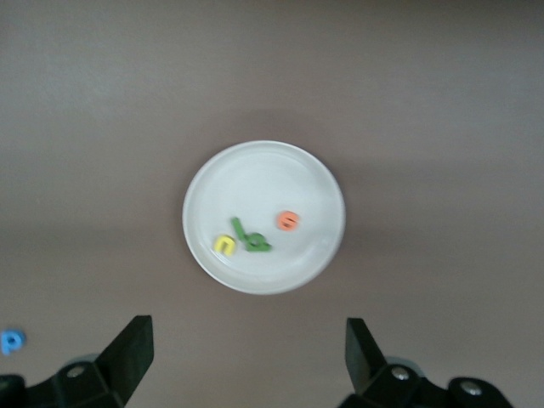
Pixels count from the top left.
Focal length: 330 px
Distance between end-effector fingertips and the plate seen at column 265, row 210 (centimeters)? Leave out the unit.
26.8

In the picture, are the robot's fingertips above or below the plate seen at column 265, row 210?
below

